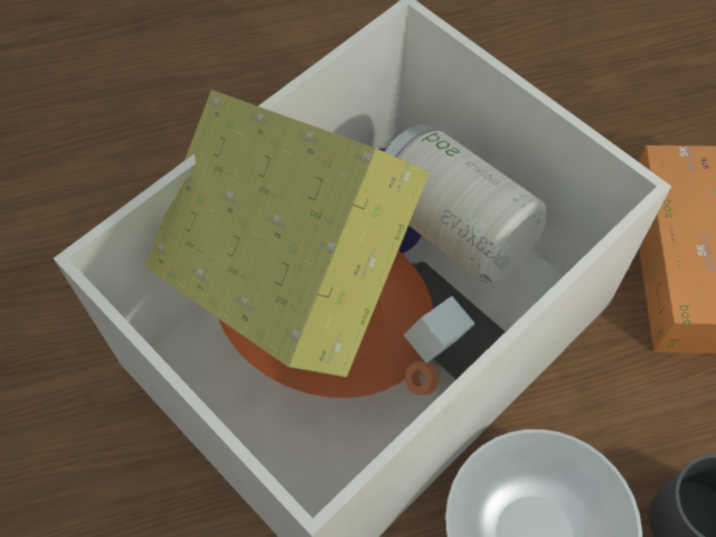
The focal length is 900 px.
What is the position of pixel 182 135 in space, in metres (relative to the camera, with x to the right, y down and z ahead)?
(-0.202, -0.153, 1.039)

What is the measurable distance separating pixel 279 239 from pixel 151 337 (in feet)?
0.963

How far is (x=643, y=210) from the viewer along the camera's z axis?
2.379 feet

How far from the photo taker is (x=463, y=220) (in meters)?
0.788

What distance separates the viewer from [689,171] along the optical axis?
0.923 m

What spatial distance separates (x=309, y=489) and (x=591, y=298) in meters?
0.313

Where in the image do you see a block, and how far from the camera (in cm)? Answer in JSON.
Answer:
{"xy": [439, 329], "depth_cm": 75.8}

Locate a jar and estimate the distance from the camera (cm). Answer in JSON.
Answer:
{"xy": [470, 205], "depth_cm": 78.6}

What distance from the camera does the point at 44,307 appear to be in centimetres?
93.6

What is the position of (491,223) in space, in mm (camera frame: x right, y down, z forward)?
(115, -39, 776)

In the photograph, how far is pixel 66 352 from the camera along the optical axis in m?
0.912

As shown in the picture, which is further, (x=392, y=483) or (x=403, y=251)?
(x=403, y=251)

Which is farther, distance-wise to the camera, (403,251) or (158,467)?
(403,251)

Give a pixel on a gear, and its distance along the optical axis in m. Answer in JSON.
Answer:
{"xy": [414, 378], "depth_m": 0.784}

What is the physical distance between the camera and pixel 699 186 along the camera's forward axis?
91.4cm

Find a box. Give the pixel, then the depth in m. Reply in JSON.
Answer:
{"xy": [285, 232], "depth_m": 0.654}

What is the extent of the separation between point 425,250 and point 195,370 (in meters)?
0.271

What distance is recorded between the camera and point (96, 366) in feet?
2.966

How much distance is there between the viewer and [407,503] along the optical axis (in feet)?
2.693

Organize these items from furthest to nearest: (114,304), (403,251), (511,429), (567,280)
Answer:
(403,251) → (511,429) → (114,304) → (567,280)

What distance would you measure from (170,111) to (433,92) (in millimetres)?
333
